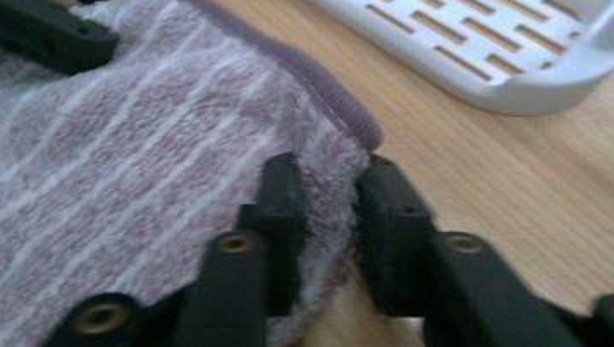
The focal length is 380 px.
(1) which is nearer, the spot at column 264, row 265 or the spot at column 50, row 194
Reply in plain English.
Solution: The nearer to the camera, of the spot at column 264, row 265 and the spot at column 50, row 194, is the spot at column 264, row 265.
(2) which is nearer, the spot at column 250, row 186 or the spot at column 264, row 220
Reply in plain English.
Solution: The nearer to the camera, of the spot at column 250, row 186 and the spot at column 264, row 220, is the spot at column 264, row 220.
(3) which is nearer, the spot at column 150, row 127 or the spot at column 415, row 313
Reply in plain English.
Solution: The nearer to the camera, of the spot at column 150, row 127 and the spot at column 415, row 313, is the spot at column 415, row 313.
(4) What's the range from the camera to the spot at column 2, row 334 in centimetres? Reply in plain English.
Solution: Seen from the camera, the spot at column 2, row 334 lies at a depth of 10 centimetres.
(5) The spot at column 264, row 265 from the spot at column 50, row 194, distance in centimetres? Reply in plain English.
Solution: The actual distance between the spot at column 264, row 265 and the spot at column 50, row 194 is close to 9 centimetres.
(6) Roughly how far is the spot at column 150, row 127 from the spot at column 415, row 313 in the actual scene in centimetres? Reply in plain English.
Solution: The spot at column 415, row 313 lies at a distance from the spot at column 150, row 127 of about 9 centimetres.
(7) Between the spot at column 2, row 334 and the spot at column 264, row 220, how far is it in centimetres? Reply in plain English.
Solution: As the crow flies, the spot at column 264, row 220 to the spot at column 2, row 334 is 8 centimetres.
